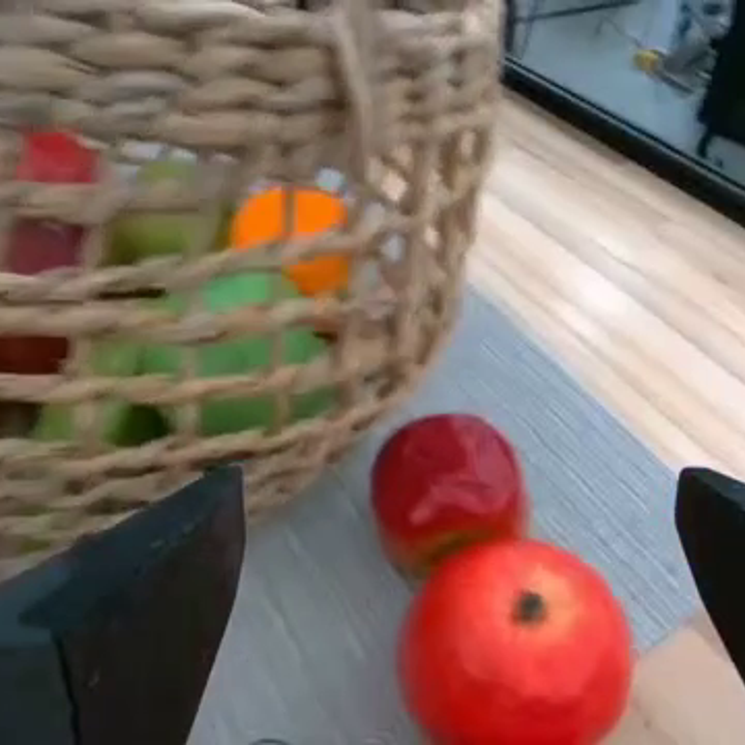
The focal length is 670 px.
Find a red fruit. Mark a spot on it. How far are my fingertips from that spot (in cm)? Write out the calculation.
Where the fingertips would meet: at (477, 491), depth ≈ 10.9 cm
Red fruit: at (518, 642), depth ≈ 19.3 cm
Forward = object depth − fingertip depth = 19.3 − 10.9 = 8.4 cm
Right of the fingertips ≈ 2.0 cm
Down from the fingertips ≈ 5.8 cm
Straight-line distance = √(forward² + right² + down²) = √(8.4² + 2.0² + 5.8²) = 10.4 cm
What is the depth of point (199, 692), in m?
0.09
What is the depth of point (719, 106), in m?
2.39
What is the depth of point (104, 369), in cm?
18.1
